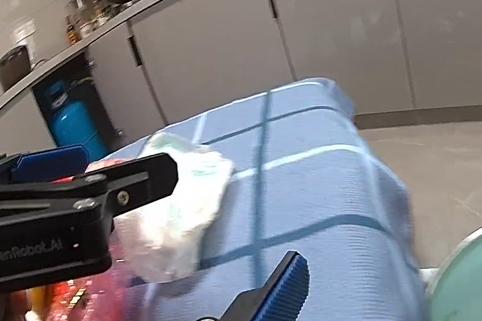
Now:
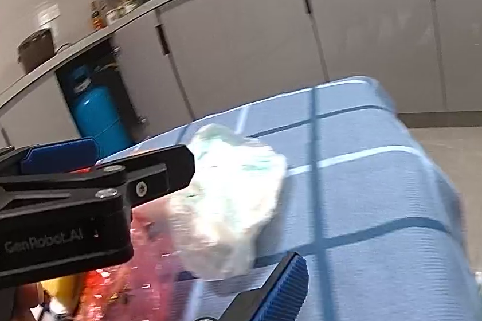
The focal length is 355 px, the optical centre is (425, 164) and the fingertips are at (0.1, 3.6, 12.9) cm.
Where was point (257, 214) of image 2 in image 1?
[199, 217]
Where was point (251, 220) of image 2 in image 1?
[192, 223]
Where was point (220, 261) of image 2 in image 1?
[165, 263]
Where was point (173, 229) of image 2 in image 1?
[122, 235]
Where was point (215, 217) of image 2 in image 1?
[159, 222]
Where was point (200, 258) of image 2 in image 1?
[148, 261]
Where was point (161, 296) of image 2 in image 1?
[116, 299]
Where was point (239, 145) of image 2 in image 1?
[188, 152]
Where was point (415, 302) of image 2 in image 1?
[339, 300]
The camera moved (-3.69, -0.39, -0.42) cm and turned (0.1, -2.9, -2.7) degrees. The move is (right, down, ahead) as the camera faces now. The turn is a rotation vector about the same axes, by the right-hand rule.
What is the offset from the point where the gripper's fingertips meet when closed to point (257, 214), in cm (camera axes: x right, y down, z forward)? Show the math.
Match in image 1: (199, 217)
Lens distortion: too large to triangulate
Depth ≈ 23.3 cm
Right of the camera ≈ -12.0 cm
Down from the camera ≈ 3.6 cm
From the fingertips = (right, down, depth) - fingertips = (-12.0, 3.6, 23.3) - (0.1, 3.6, 12.9) = (-12.1, 0.0, 10.4) cm
Would closing now pinch that exact spot? no
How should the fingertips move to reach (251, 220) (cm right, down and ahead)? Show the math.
Match in image 1: (192, 223)
Lens distortion: too large to triangulate
Depth ≈ 22.4 cm
Right of the camera ≈ -12.1 cm
Down from the camera ≈ 3.9 cm
From the fingertips = (right, down, depth) - fingertips = (-12.1, 3.9, 22.4) - (0.1, 3.6, 12.9) = (-12.2, 0.3, 9.5) cm
Would closing now pinch that exact spot? no
